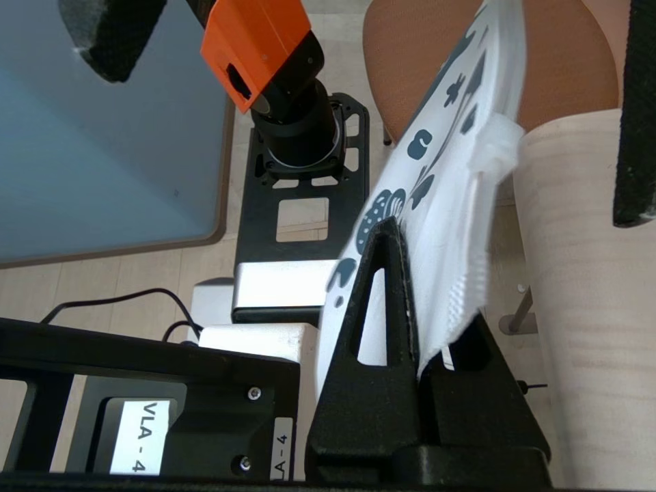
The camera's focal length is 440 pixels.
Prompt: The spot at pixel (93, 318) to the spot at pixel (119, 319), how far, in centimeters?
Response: Looks like 8.8 centimeters.

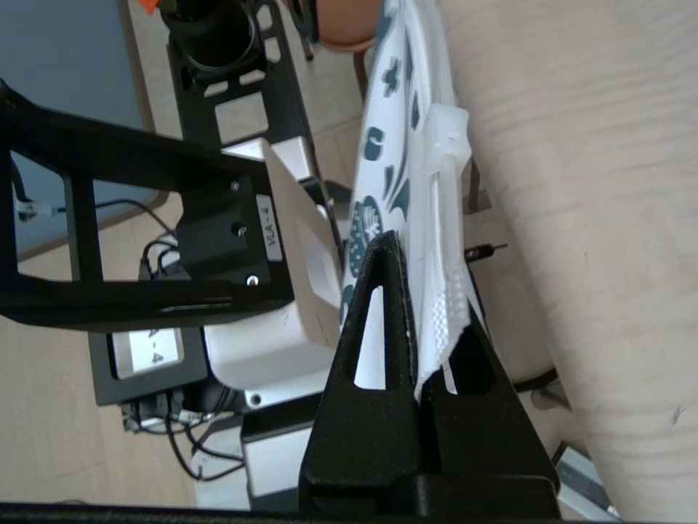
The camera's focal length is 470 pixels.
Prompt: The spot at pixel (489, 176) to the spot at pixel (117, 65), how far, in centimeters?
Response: Looks like 115.8 centimeters.

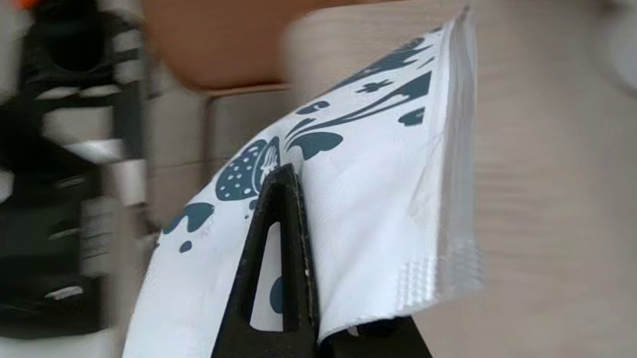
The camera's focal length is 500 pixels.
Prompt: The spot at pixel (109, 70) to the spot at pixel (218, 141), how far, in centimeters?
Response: Looks like 68.7 centimeters.

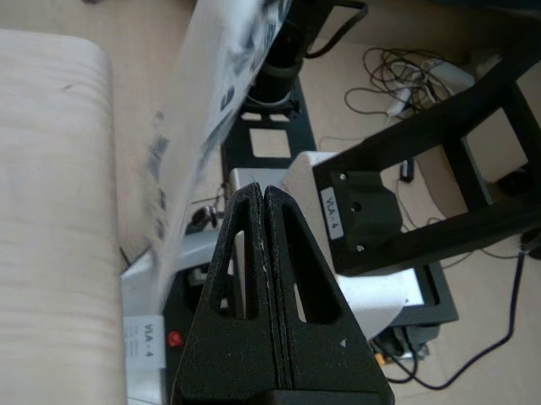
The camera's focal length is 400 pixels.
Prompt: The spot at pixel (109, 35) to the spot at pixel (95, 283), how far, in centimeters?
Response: Looks like 132.9 centimeters.

